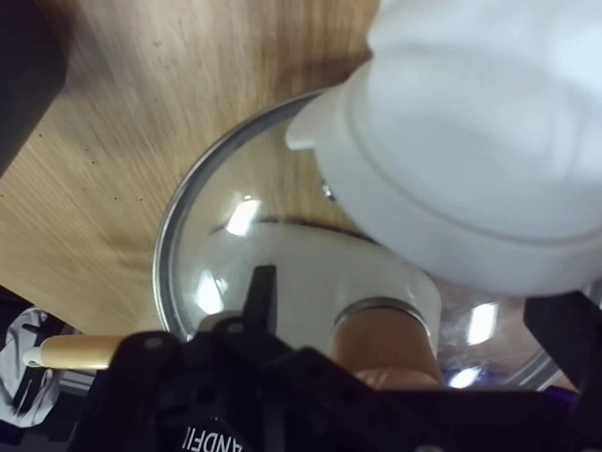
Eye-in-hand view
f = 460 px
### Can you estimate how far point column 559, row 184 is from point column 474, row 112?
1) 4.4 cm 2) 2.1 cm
2

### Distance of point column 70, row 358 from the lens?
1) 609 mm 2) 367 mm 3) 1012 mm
2

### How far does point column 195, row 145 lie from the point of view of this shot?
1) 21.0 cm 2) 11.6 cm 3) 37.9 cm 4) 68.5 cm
1

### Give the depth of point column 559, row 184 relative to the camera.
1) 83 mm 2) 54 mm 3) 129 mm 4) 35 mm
1

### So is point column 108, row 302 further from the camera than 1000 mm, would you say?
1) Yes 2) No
2

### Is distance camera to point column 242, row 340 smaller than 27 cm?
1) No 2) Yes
2

